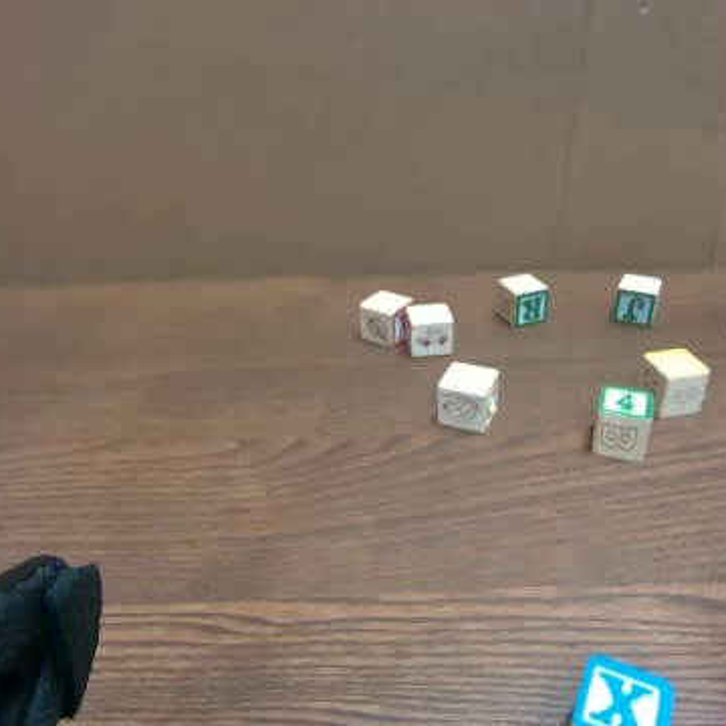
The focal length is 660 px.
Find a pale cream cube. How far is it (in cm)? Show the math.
Position in the image: (468, 382)
Edge pixels: (462, 428), (472, 366)
Size in pixels = √((472 − 462)² + (428 − 366)²) = 63 px
Actual size ≈ 3.8 cm
Depth = focal length × actual size / size in pixels = 660 × 3.8 / 63 = 39.8 cm
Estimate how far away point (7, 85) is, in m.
0.557
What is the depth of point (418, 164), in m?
0.581
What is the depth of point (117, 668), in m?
0.268
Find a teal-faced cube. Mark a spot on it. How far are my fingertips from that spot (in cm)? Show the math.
Where the fingertips would meet: at (391, 596), depth ≈ 9.5 cm
Teal-faced cube: at (523, 293), depth ≈ 50.5 cm
Ahead = object depth − fingertip depth = 50.5 − 9.5 = 41.0 cm
Right of the fingertips ≈ 9.7 cm
Down from the fingertips ≈ -8.9 cm
Straight-line distance = √(ahead² + right² + down²) = √(41.0² + 9.7² + (-8.9)²) = 43.1 cm
